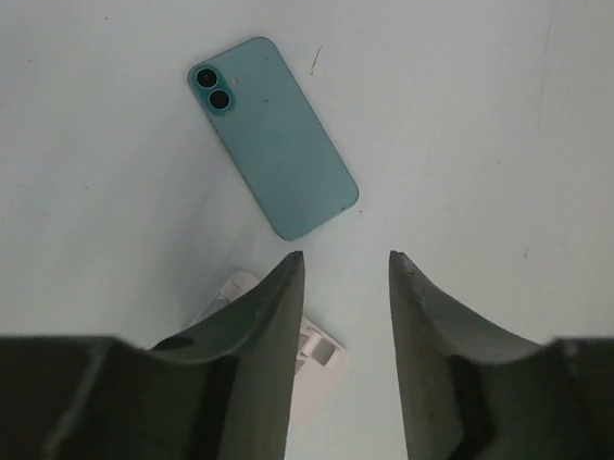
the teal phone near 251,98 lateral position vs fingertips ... 7.1 centimeters left
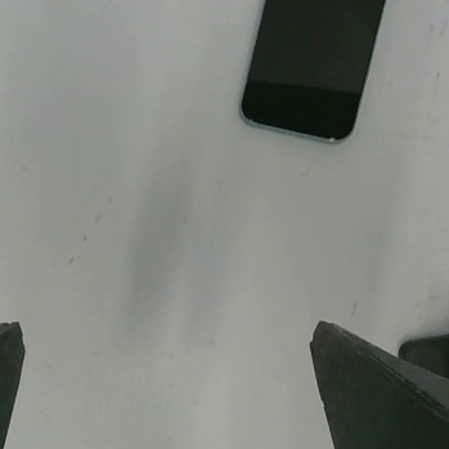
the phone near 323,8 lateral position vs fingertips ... 9.3 centimeters right
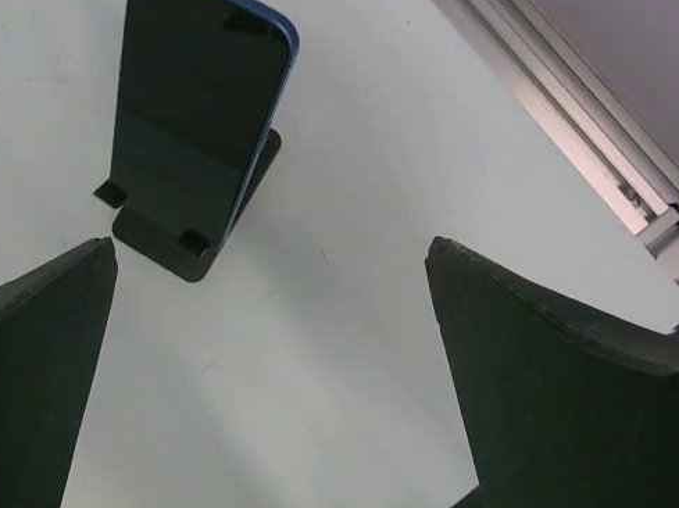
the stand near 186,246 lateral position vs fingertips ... 4.7 centimeters left
